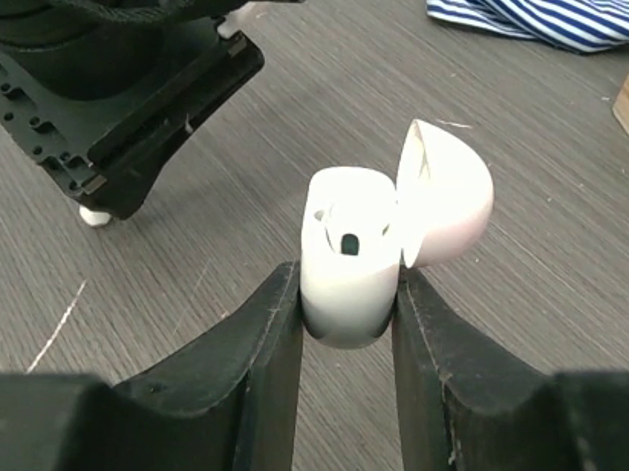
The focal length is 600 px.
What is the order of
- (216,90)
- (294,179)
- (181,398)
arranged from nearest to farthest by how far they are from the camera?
(181,398) → (216,90) → (294,179)

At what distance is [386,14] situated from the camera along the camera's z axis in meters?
0.479

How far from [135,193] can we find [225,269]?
0.059 m

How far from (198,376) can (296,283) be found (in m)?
0.050

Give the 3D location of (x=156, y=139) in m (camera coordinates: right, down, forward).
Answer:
(-0.064, -0.039, 0.248)

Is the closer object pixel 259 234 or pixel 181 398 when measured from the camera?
pixel 181 398

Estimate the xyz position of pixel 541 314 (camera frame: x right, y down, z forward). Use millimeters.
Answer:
(116, 40, 303)

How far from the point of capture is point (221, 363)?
88 mm

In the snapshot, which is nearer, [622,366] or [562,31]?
[622,366]

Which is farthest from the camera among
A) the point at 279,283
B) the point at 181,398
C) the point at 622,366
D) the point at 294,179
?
the point at 294,179

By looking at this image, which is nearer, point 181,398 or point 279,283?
point 181,398

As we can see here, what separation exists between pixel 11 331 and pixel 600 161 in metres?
0.350

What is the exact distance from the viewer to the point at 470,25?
0.473 metres

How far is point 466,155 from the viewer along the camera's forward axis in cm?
12.5

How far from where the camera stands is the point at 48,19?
184 mm

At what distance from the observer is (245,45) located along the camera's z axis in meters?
0.252

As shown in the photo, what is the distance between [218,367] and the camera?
0.085 meters

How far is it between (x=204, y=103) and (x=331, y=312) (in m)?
0.162

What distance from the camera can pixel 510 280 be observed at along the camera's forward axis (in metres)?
0.316

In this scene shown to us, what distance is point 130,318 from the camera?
297 mm

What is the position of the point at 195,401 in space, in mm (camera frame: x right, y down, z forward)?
(-13, 19, 70)

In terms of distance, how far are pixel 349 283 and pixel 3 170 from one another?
30.8cm

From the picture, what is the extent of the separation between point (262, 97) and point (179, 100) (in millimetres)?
164
